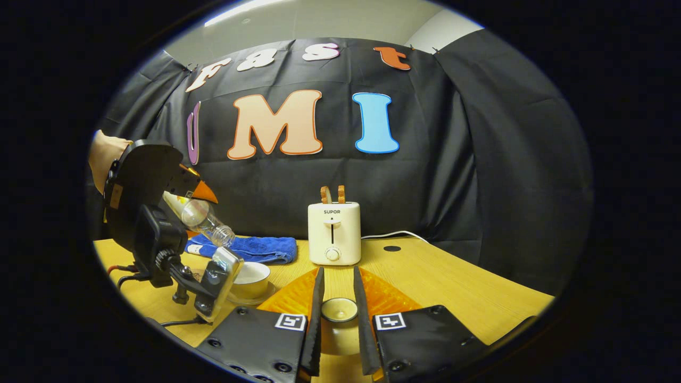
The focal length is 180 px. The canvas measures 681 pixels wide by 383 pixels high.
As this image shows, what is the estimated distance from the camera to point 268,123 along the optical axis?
57.0 centimetres

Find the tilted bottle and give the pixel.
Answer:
(205, 218)

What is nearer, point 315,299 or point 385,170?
point 315,299

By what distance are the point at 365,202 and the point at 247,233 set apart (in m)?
0.525

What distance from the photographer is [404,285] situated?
27.5 cm

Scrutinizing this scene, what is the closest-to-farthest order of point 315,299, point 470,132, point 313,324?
point 313,324 → point 315,299 → point 470,132

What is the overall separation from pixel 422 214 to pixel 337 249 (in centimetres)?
42.3

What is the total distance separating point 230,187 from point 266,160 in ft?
0.672

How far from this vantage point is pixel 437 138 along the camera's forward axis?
59.9cm

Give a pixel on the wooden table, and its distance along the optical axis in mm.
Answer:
(451, 281), 246 mm

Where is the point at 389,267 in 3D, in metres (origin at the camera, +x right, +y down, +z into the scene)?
(0.120, 0.201, 0.375)

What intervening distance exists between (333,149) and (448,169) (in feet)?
1.550

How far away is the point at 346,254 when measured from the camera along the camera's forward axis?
0.386 m

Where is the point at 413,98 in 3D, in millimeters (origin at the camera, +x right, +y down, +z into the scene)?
(336, -506, 614)

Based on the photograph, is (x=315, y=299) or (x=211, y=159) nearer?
(x=315, y=299)

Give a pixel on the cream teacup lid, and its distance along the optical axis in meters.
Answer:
(339, 311), 0.092 meters

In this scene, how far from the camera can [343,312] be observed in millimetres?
91

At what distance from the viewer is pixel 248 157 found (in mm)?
578

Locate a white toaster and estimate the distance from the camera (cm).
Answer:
(334,233), 38.7 cm

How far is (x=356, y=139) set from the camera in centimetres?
61.3

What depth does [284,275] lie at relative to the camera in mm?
334
